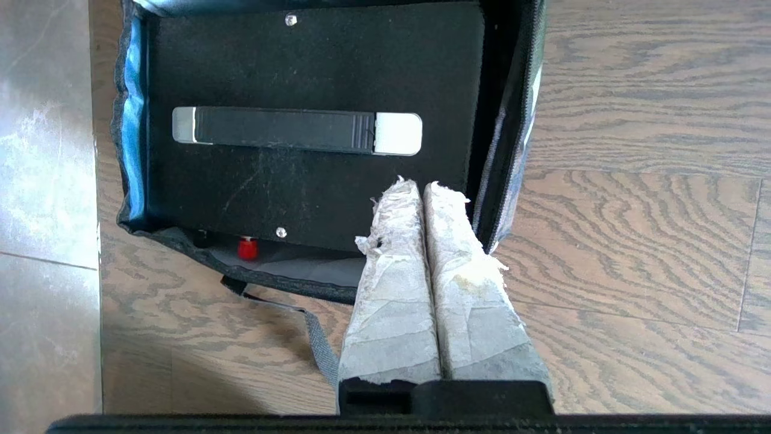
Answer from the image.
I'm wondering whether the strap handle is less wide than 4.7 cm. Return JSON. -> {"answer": true}
